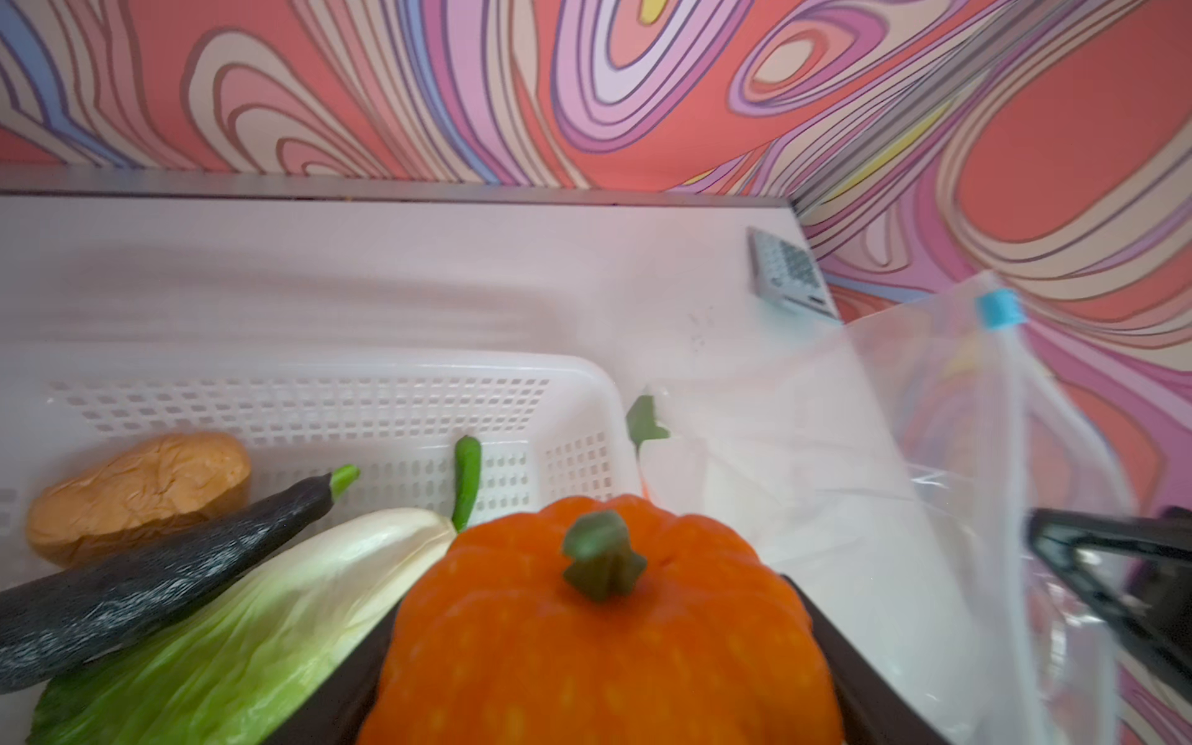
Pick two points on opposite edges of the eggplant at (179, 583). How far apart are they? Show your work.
Actual size ≈ 3.7 cm
Opposite edges: (163, 538), (190, 612)
Size in the image = √((190 - 163)² + (612 - 538)²) = 79 px
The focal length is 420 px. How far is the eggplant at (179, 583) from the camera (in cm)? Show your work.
Distance from the camera = focal length · actual size / size in the image = 420 · 3.7 / 79 = 19.7 cm
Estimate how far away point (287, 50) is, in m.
0.298
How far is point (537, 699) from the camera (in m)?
0.052
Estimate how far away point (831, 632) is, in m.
0.080
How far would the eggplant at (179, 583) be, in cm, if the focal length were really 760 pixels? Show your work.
Distance from the camera = focal length · actual size / size in the image = 760 · 3.7 / 79 = 35.6 cm
